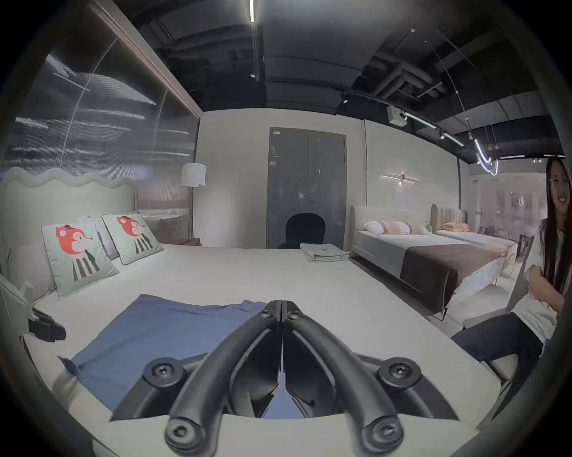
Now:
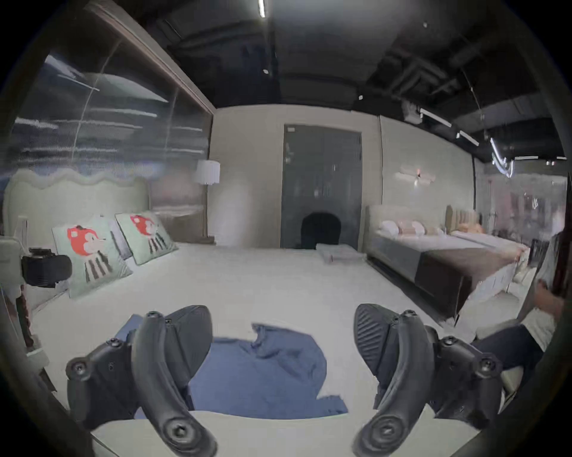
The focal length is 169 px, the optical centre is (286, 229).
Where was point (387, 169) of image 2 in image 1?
[371, 171]
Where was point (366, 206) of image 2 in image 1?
[350, 206]
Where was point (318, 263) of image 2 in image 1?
[303, 262]
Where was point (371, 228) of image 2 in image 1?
[356, 227]
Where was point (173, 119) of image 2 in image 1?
[160, 121]
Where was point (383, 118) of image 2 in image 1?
[368, 122]
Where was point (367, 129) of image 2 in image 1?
[352, 132]
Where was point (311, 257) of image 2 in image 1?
[296, 256]
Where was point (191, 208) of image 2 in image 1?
[177, 210]
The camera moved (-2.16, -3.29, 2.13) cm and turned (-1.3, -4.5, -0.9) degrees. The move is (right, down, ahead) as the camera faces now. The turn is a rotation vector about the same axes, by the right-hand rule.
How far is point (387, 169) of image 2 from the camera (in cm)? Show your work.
Same point in image 1: (371, 171)
Lens distortion: too large to triangulate
Depth by eye ≈ 276.3 cm
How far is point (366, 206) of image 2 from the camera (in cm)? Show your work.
Same point in image 1: (350, 206)
Lens distortion: too large to triangulate
Depth by eye ≈ 289.4 cm
